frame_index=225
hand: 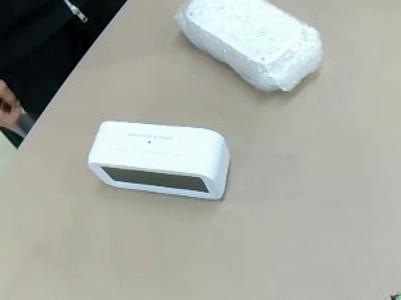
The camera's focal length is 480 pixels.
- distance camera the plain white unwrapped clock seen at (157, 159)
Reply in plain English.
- That's 45.0 centimetres.
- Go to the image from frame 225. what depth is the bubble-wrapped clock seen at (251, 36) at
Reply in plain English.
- 50.6 centimetres from the camera.
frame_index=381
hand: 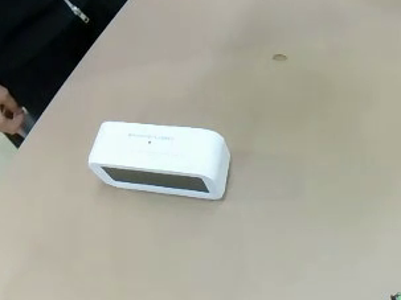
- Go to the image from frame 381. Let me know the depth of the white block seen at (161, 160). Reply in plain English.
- Around 45.0 centimetres.
